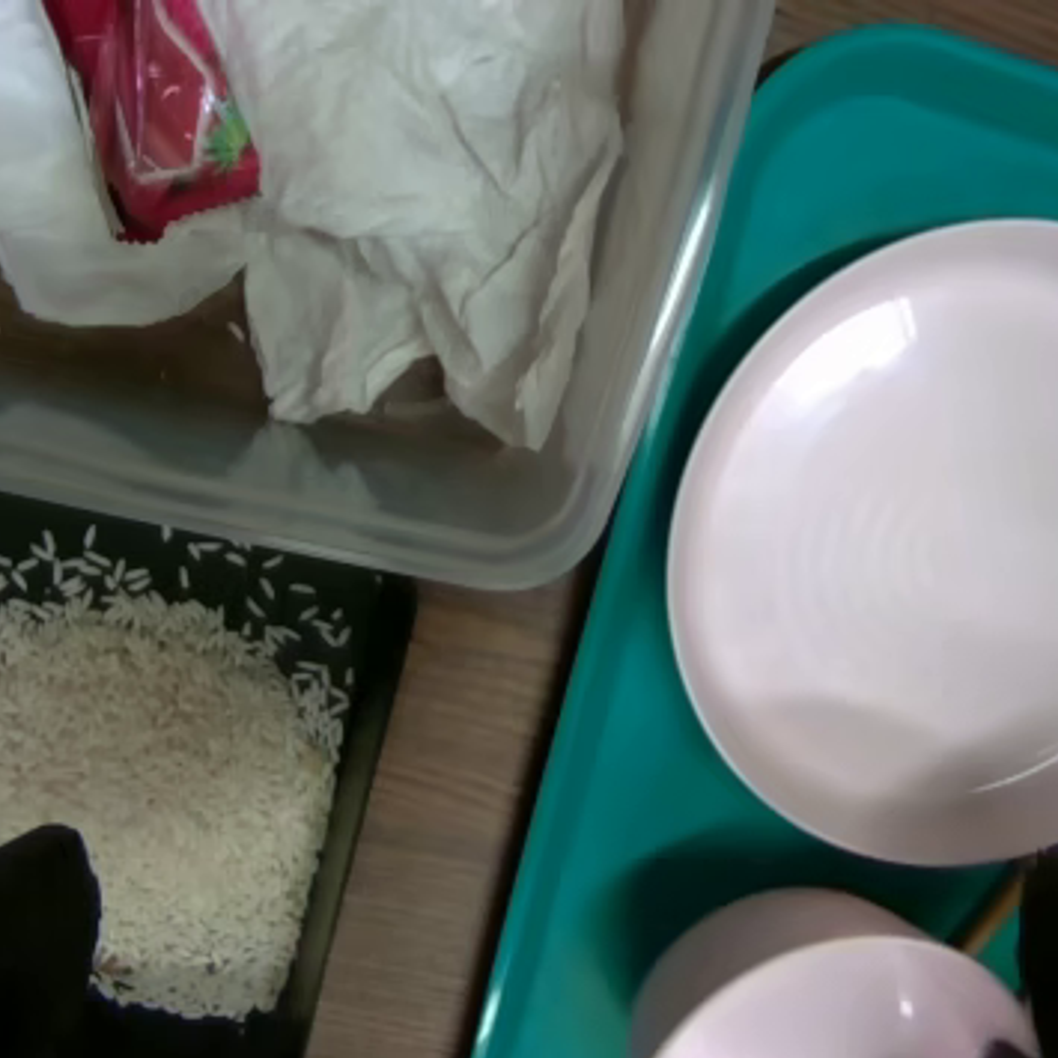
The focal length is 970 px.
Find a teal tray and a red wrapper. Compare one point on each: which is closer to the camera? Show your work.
Teal tray: at (913, 132), depth: about 26.7 cm
Red wrapper: at (180, 162), depth: about 21.8 cm
Depths: 21.8 < 26.7
Answer: red wrapper
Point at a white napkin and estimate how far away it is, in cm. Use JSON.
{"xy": [430, 114], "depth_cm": 22.6}
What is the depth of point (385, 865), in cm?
29.6
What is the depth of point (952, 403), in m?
0.282
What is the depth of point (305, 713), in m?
0.281
